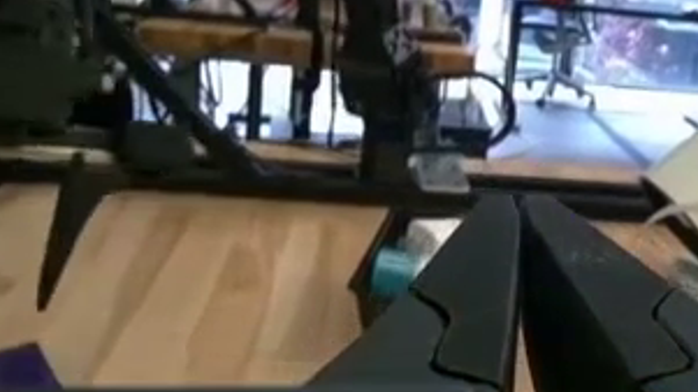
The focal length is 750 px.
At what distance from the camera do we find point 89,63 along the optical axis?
1.247 ft

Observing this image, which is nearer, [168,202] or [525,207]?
[525,207]

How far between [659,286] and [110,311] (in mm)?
519

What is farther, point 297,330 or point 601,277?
point 297,330

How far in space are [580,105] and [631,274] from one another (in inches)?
165.22

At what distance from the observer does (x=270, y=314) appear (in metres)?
0.559

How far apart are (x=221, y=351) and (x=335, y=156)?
0.385 m

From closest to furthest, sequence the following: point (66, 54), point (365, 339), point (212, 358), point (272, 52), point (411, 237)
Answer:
point (365, 339) < point (66, 54) < point (212, 358) < point (411, 237) < point (272, 52)

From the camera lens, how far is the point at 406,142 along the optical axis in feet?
2.475

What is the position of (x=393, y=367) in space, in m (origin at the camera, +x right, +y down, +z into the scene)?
(0.004, 0.014, 0.062)

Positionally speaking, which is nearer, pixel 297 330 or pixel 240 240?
pixel 297 330

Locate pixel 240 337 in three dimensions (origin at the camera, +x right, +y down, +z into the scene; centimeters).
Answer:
(-6.9, 9.2, 52.7)

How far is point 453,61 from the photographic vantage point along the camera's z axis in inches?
67.67

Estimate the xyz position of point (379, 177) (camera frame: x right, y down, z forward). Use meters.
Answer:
(0.033, -0.019, 0.767)

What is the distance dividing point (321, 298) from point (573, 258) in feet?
1.672

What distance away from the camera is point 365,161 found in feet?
2.524

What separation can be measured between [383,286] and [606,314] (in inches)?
17.06

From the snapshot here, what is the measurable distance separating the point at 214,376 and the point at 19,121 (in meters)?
0.191

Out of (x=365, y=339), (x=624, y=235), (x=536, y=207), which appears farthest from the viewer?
(x=624, y=235)

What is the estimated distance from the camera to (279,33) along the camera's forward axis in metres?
1.738

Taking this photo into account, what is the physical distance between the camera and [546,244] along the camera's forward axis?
85 mm

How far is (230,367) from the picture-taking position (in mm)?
493

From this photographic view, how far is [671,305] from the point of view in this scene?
0.068 metres
